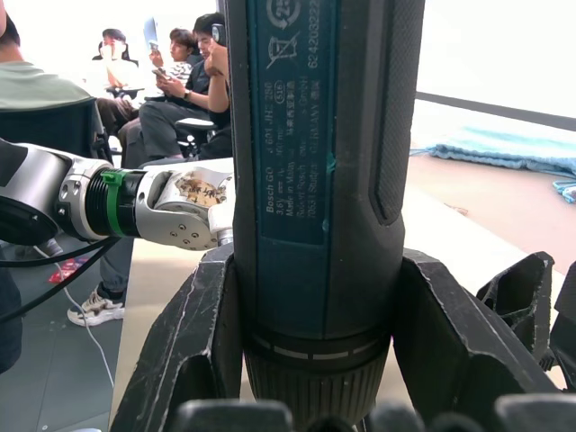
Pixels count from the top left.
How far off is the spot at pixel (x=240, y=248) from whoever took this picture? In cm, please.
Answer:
It's 7.4 centimeters away.
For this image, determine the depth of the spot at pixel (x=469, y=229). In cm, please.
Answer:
Looks like 39.3 centimeters.
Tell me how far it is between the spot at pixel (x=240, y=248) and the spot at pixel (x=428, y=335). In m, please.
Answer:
About 0.041 meters apart.
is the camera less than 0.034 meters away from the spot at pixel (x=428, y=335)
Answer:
No
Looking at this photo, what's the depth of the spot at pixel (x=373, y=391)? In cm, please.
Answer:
About 8.8 centimeters.
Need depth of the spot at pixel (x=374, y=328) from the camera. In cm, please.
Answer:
7.6 centimeters from the camera.
